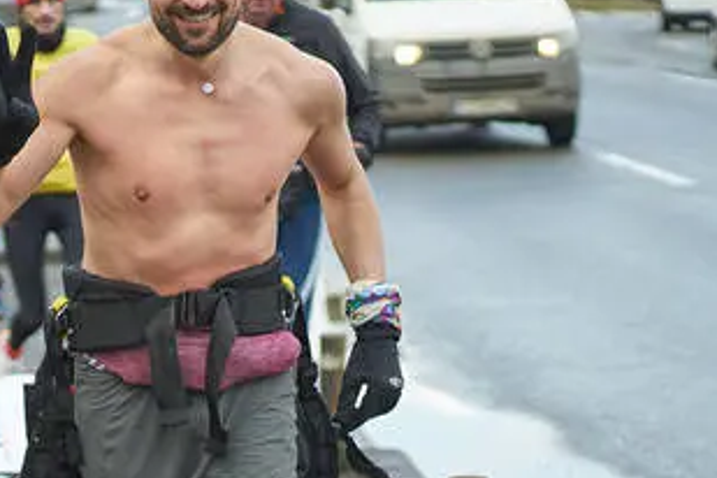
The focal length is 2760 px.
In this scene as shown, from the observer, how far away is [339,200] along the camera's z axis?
5604 millimetres

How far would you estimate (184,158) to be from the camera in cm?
525

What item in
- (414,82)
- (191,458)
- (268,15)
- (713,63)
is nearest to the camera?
(191,458)

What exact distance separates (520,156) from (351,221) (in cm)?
1827

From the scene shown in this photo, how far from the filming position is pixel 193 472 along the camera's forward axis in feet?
16.9

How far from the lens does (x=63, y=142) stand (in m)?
5.23

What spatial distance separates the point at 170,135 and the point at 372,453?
4.83 m

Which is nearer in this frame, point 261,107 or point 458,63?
point 261,107

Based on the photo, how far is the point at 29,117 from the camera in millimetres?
5053

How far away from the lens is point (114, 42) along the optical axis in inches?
211

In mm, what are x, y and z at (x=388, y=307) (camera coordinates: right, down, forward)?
(59, 134, 5431)

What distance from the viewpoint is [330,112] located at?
549 cm

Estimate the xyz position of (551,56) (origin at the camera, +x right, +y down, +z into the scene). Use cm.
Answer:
(166, -157, 2395)

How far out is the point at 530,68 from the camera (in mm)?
23951

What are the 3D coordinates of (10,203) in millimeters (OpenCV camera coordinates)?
(-657, -68, 5193)

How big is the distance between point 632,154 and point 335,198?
18.3m

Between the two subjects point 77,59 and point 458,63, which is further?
point 458,63

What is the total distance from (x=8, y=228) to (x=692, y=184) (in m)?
10.7

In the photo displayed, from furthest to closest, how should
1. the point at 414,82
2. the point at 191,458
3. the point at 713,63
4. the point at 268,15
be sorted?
1. the point at 713,63
2. the point at 414,82
3. the point at 268,15
4. the point at 191,458

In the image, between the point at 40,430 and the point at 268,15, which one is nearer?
the point at 40,430

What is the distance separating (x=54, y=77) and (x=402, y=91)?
18711mm

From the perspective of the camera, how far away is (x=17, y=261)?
35.7 ft

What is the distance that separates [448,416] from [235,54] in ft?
19.2
